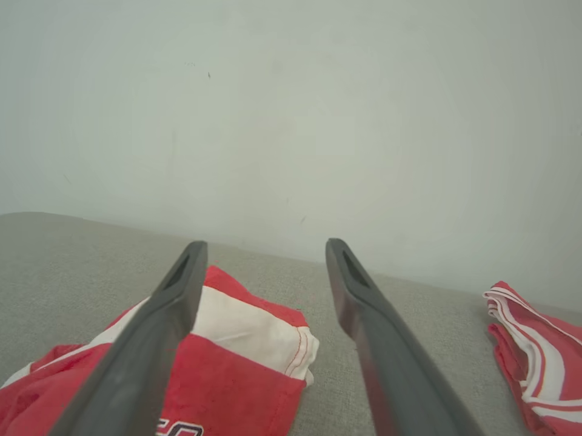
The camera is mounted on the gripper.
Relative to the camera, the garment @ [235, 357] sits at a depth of 16.5 centimetres.
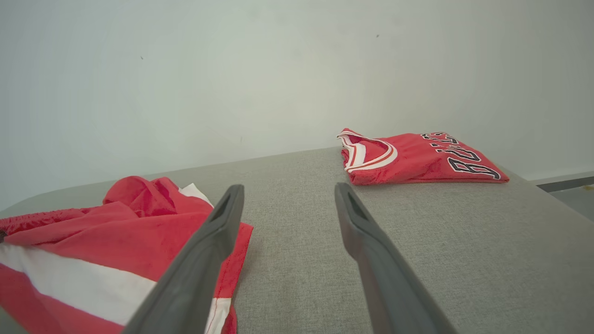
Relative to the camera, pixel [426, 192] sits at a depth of 29.8 centimetres.
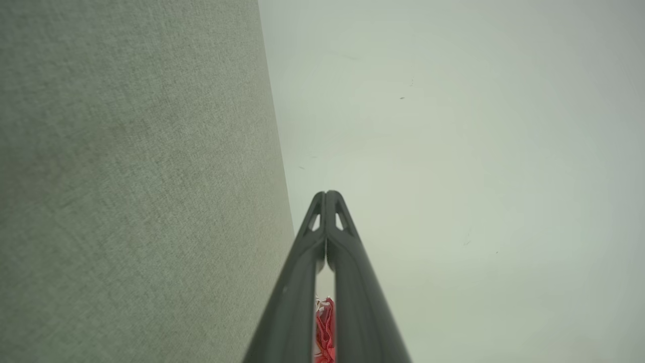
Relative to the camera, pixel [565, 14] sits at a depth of 33.8 centimetres.
